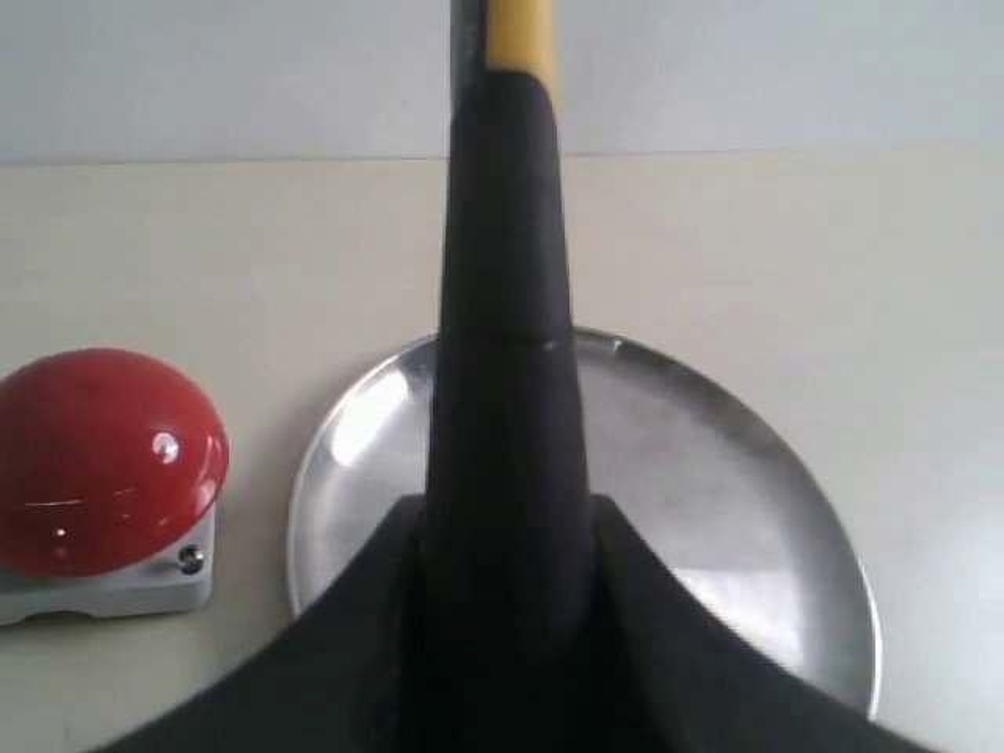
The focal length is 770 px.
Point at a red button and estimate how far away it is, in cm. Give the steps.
Location: (99, 455)
Edges: (114, 349), (114, 617)
Size in pixels = 617 − 349 = 268 px
Actual size ≈ 9.8 cm
Depth = focal length × actual size ÷ size in pixels = 770 × 9.8 ÷ 268 = 28.2 cm
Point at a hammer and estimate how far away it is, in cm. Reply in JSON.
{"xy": [502, 314], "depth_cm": 9.5}
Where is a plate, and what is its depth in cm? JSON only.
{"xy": [706, 488], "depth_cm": 40.0}
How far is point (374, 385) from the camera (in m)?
0.383
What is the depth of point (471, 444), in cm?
8.8
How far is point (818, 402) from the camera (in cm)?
47.3
